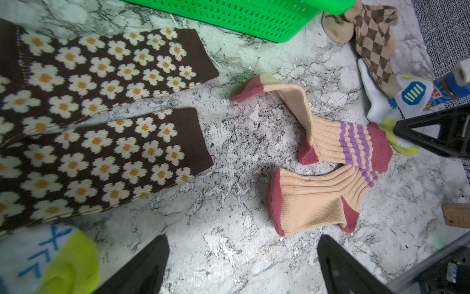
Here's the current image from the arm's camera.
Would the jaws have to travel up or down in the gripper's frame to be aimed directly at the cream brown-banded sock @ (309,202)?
down

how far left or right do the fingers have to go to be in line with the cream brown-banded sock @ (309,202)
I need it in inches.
right by 3.8

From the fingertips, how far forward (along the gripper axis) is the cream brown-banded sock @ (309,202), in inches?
4.3

